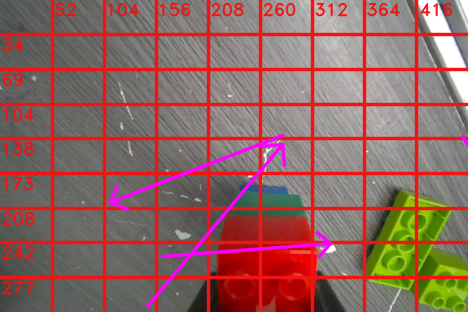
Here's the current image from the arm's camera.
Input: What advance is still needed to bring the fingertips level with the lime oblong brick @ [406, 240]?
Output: roughly 2.2 inches
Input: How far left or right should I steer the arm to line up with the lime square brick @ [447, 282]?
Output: right 5.0 inches
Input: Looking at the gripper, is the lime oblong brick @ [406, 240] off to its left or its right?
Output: right
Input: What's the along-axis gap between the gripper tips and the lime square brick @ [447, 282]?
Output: roughly 1.6 inches
